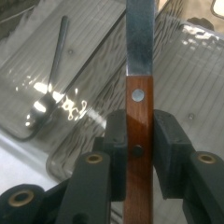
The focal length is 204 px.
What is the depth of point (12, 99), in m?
0.26
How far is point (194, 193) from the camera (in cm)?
6.5
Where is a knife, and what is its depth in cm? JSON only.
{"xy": [138, 112], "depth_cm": 8.4}
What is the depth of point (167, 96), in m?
0.25
